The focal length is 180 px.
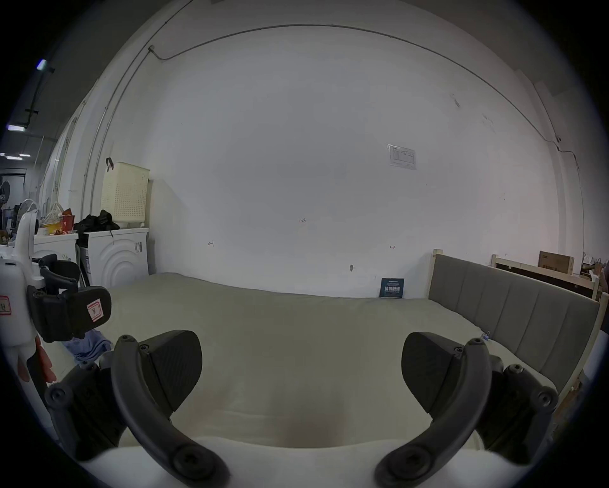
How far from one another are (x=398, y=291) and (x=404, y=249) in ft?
0.975

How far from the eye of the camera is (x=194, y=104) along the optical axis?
1.093 meters

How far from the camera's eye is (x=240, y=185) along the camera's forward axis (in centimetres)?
113.7

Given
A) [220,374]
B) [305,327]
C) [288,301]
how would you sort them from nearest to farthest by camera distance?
[220,374], [305,327], [288,301]

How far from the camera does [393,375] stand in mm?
407

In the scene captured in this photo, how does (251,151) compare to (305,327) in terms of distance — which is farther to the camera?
(251,151)

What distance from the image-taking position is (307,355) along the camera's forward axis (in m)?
0.518

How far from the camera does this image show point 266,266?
3.830 ft

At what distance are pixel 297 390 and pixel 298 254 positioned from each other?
84.7 cm

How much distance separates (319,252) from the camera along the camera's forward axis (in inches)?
45.04

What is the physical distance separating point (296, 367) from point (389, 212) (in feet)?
3.444

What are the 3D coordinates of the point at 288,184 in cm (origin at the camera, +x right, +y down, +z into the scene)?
(-10.4, -38.5, 112.1)

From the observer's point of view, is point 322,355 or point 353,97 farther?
point 353,97

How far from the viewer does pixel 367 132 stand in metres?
1.058

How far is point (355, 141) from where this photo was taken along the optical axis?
3.515ft

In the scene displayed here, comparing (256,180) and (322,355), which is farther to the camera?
(256,180)

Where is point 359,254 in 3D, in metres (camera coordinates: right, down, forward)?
(0.354, 0.061, 1.133)

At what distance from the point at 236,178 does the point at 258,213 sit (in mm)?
301

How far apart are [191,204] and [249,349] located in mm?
1140

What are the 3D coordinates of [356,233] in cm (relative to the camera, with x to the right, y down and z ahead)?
(33.0, -7.2, 112.5)

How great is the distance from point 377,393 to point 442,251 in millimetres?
1119

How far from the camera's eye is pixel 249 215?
115.0 cm

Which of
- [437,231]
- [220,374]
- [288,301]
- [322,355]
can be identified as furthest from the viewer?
[437,231]
